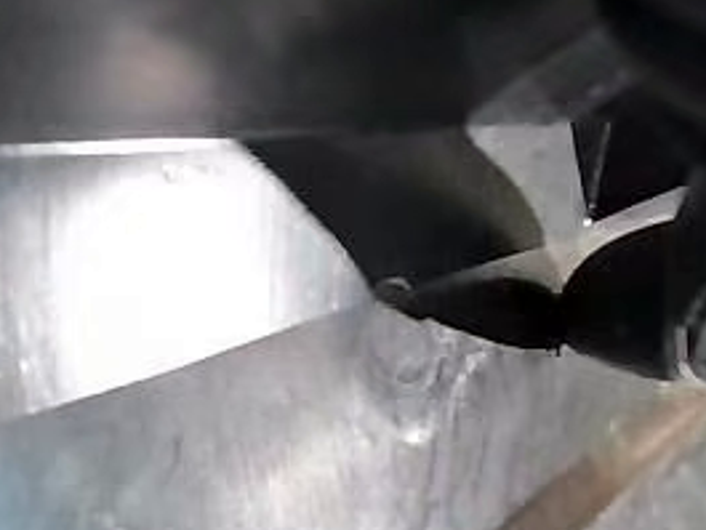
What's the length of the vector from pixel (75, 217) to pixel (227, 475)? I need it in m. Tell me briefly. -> Taking depth into account, pixel (75, 217) and pixel (227, 475) are 0.04m apart.
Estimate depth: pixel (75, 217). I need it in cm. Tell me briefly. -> From the lens, pixel (75, 217) is about 9cm away.
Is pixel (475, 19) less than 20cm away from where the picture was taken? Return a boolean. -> True
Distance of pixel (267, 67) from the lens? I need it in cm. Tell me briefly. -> In camera coordinates, pixel (267, 67) has a depth of 10cm.
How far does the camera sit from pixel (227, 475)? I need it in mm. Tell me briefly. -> The camera is separated from pixel (227, 475) by 97mm.
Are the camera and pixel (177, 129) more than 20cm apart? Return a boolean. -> False
